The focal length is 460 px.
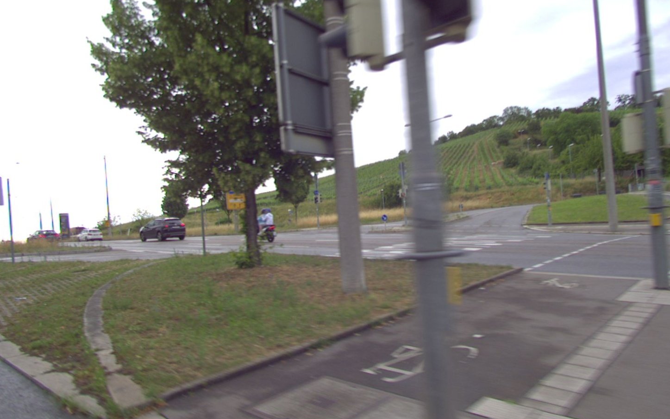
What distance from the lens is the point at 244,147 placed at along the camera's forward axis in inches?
382

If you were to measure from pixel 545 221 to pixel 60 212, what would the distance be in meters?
75.9

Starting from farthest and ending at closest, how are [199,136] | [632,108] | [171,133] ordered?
[199,136] → [171,133] → [632,108]

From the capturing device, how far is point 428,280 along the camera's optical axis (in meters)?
8.26

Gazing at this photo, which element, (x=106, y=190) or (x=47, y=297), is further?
(x=106, y=190)

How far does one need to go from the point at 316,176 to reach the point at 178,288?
4.09 meters

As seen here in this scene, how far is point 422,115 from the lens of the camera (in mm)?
2311

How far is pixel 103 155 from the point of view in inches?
2555

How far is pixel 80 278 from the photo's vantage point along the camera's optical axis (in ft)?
38.0

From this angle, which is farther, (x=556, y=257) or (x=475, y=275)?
(x=556, y=257)

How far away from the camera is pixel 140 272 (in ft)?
37.6

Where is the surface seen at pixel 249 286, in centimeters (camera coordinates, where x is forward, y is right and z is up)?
(858, -157, -139)

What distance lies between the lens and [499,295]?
7041 mm

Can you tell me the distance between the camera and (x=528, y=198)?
6403 cm

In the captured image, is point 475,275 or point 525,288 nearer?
point 525,288

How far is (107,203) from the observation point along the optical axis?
212 ft

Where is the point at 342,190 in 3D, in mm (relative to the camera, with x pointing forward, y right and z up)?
(7724, 128, 298)

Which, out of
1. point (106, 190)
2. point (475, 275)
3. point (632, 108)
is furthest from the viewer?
point (106, 190)

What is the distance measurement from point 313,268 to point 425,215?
832 centimetres

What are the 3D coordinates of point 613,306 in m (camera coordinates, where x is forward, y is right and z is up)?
(5.90, 3.64, -1.23)

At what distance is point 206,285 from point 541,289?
555cm

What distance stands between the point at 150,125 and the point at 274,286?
4848 millimetres

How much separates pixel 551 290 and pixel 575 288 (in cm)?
39
